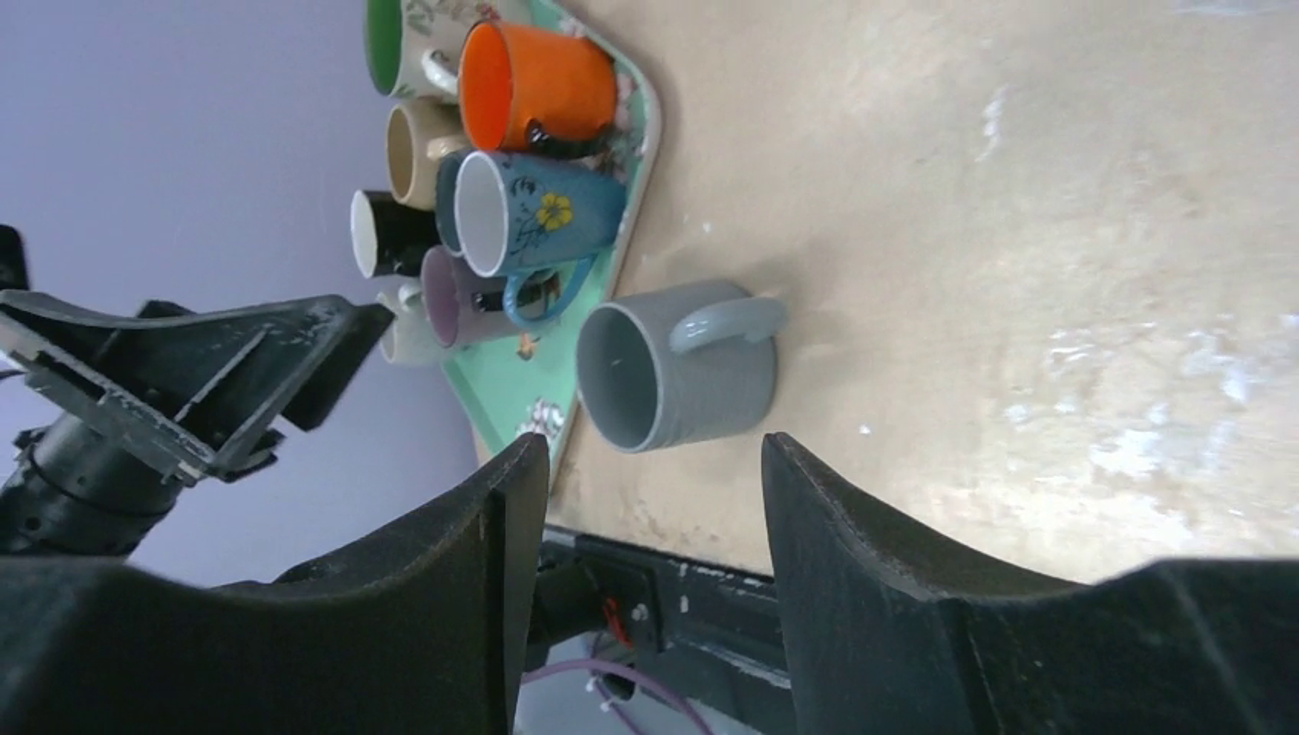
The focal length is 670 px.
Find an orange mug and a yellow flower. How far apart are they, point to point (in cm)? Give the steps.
Orange mug: at (538, 83), depth ~ 42.9 cm
Yellow flower: at (556, 210), depth ~ 43.4 cm
Offset across the image ~ 8.2 cm
Depth offset = 43.4 - 42.9 = 0.5 cm
Total distance = sqrt(offset across the image**2 + depth offset**2) = sqrt(8.2**2 + 0.5**2) = 8.2 cm
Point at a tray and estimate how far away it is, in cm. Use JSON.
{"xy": [512, 375], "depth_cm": 69.1}
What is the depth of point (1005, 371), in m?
0.29
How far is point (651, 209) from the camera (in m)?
0.47
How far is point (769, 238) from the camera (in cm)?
38.9
